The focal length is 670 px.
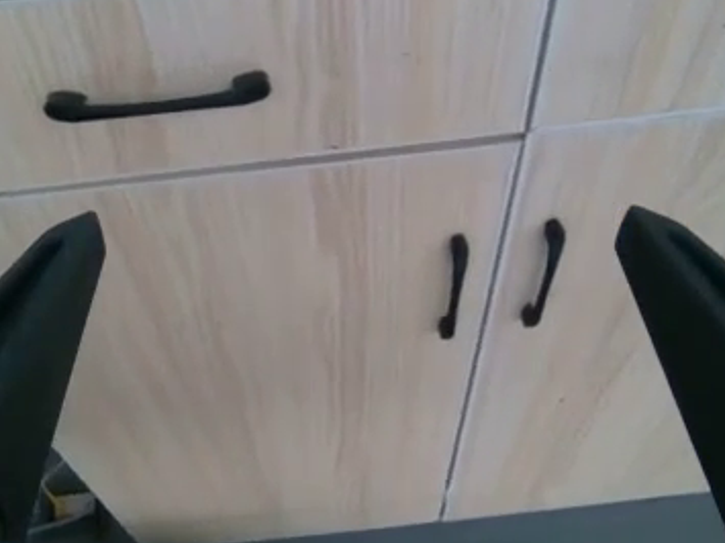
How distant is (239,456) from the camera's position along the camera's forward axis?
34.49 inches

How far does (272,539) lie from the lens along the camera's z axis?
110.8cm

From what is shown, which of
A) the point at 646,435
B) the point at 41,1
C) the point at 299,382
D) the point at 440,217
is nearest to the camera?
the point at 41,1

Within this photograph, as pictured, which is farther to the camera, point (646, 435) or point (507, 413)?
point (646, 435)

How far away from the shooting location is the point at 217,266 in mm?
537

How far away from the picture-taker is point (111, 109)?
380mm

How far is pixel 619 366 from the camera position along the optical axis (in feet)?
2.731

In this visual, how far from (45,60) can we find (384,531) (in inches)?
38.07

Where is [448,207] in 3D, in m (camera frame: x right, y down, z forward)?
(0.065, -0.050, 0.525)

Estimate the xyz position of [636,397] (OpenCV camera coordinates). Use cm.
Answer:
(36.1, 16.7, 91.9)

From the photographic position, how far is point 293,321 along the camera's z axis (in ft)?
2.049

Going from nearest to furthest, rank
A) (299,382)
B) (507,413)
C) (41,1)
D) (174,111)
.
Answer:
(41,1), (174,111), (299,382), (507,413)

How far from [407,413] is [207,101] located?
54.7 centimetres

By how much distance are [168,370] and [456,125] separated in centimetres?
38.9

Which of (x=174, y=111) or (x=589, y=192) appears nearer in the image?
(x=174, y=111)

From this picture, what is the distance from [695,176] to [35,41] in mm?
498

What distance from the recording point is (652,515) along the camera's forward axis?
1128 mm

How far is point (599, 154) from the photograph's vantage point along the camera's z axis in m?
0.512

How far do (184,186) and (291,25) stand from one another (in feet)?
0.477

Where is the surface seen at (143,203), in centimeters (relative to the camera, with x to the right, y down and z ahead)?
(-15.6, -4.9, 46.6)

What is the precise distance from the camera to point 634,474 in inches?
45.06

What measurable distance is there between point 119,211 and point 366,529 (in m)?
0.902
